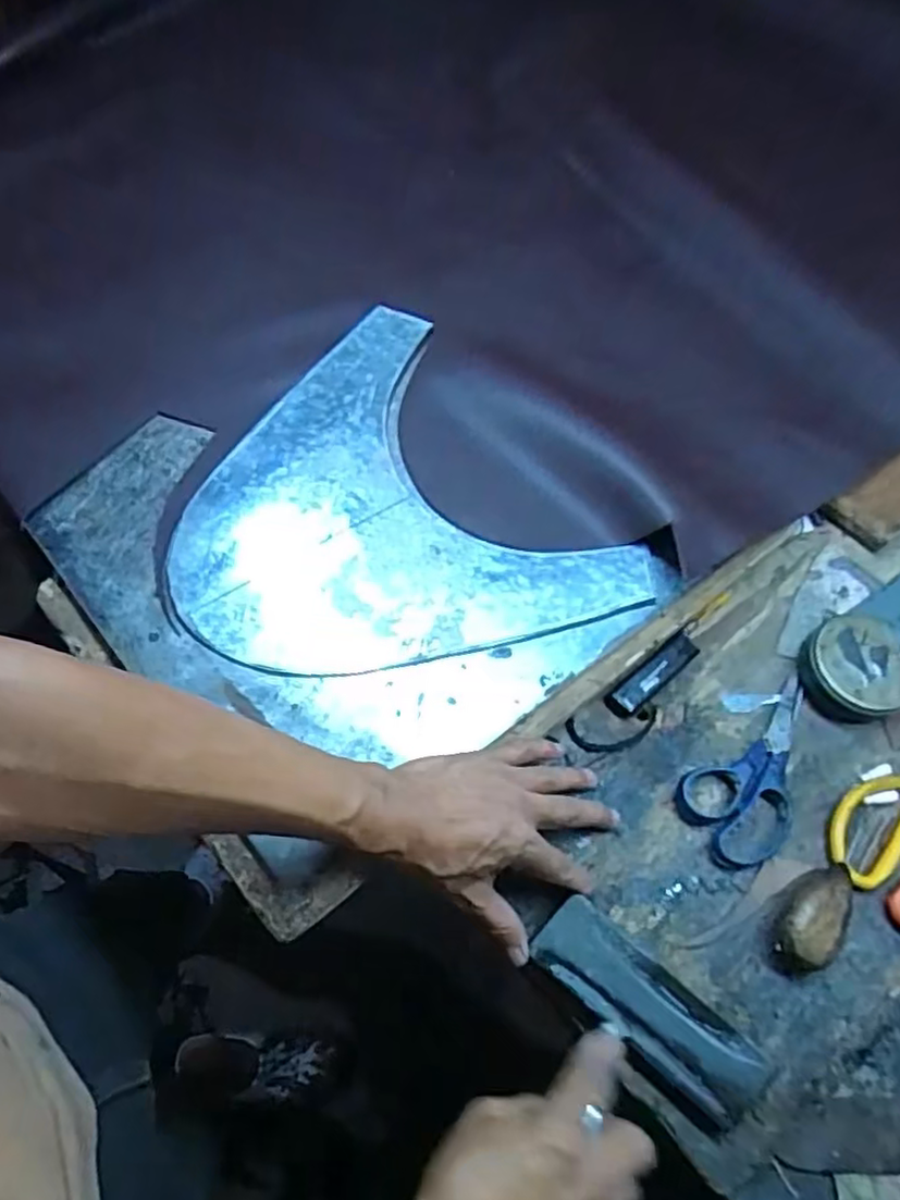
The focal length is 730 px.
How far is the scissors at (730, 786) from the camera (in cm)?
51.4
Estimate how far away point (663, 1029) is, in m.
0.444
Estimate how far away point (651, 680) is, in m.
0.536
